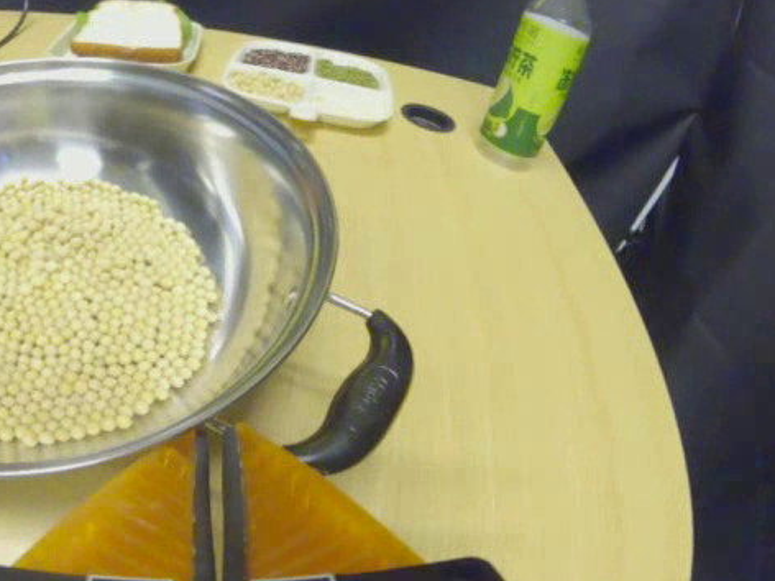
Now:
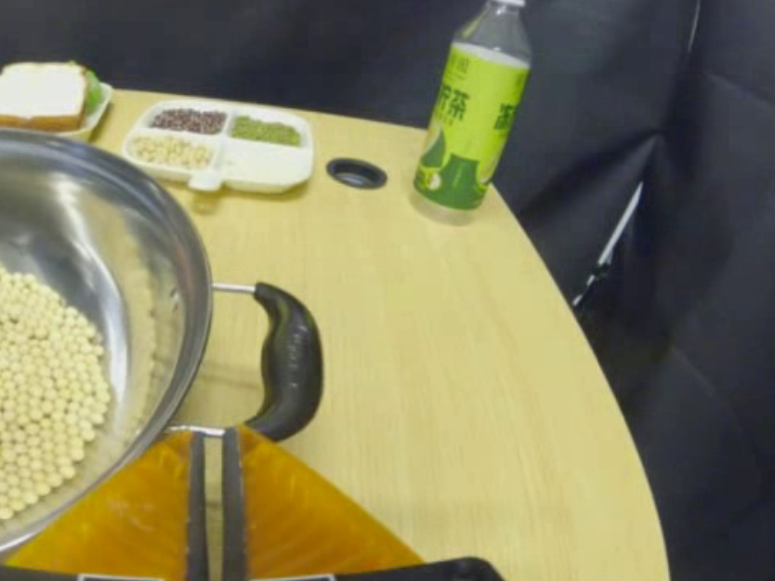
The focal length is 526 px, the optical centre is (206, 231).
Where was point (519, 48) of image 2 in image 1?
[583, 22]
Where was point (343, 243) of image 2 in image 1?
[420, 178]
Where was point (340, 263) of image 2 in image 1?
[418, 195]
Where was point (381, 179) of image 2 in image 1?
[450, 125]
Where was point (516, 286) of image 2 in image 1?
[566, 226]
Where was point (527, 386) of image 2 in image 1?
[575, 307]
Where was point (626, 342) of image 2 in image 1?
[653, 305]
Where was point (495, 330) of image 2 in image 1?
[548, 260]
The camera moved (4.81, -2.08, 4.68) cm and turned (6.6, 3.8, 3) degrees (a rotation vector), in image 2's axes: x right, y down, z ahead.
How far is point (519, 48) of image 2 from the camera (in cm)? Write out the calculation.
Match in image 1: (583, 22)
Lens distortion: too large to triangulate
Depth by eye ≈ 31.7 cm
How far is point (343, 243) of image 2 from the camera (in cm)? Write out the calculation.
Match in image 1: (420, 178)
Lens distortion: too large to triangulate
Depth by eye ≈ 36.1 cm
